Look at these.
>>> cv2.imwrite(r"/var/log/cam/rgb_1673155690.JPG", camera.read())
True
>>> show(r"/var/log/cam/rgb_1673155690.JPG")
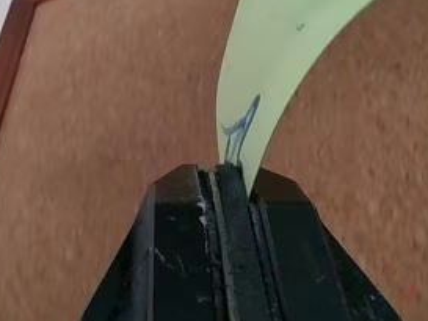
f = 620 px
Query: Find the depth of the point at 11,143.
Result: 24.6 cm
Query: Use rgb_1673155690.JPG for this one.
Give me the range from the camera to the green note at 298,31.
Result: 9.2 cm
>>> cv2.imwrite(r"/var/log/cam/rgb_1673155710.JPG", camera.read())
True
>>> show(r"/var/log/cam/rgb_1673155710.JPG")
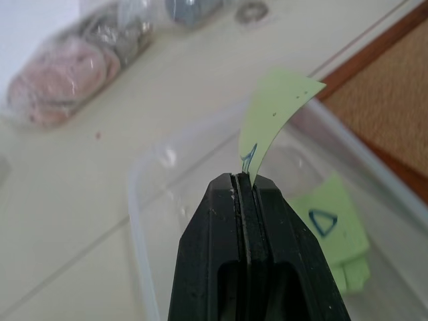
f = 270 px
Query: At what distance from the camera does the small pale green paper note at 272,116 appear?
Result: 9.2 cm
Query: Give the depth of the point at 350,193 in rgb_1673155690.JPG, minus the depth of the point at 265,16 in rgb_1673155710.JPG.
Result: -20.0 cm
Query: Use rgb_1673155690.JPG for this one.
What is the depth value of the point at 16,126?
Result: 25.2 cm
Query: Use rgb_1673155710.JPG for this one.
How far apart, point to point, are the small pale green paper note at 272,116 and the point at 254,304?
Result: 5.9 cm
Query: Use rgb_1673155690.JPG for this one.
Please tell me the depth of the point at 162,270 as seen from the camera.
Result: 6.7 cm
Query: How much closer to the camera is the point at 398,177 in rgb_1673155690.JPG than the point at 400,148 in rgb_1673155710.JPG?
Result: 2.6 cm
